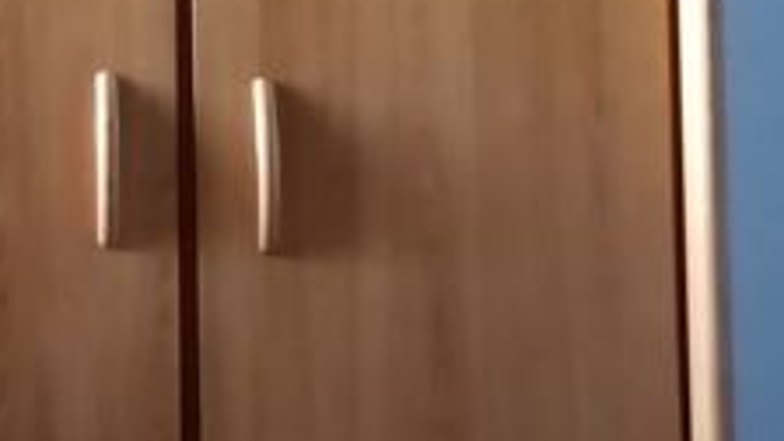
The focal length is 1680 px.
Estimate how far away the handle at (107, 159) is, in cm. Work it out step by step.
Edge pixels: (106, 69), (105, 250)
True size ≈ 17.5 cm
Size in the image = √((106 − 105)² + (250 − 69)²) = 181 px
Depth = focal length × true size / size in the image = 1680 × 17.5 / 181 = 162.4 cm
